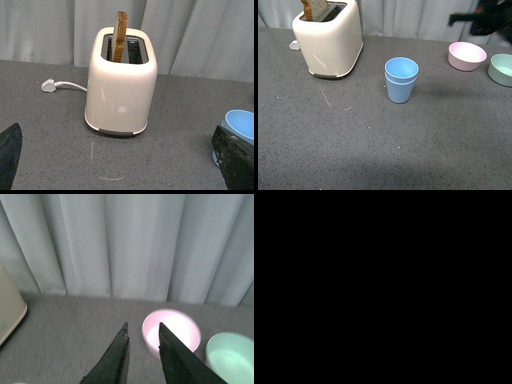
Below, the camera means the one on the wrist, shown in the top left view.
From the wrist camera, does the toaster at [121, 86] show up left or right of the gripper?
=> Aligning the TCP with the toaster at [121, 86] requires a shift to the right.
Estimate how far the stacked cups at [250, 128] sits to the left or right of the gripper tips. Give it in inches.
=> The TCP must translate sideways to align with the stacked cups at [250, 128], by 11.2 inches to the right.
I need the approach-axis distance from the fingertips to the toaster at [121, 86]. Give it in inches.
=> In the gripper's forward direction, the gap from the tips to the toaster at [121, 86] measures 10.9 inches.
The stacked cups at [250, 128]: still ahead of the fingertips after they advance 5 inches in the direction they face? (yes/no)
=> Yes
